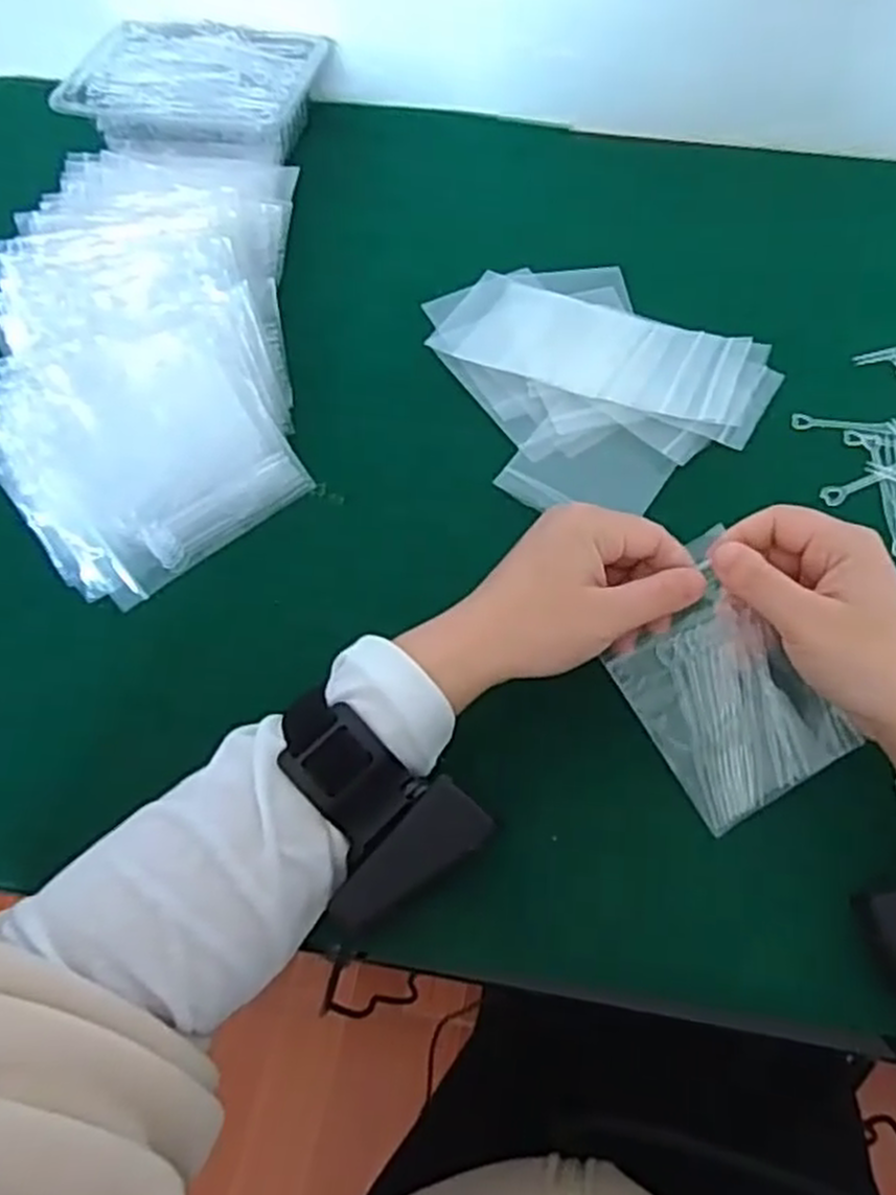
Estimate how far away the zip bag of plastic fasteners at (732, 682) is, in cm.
37.8
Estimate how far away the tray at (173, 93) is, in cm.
62.6
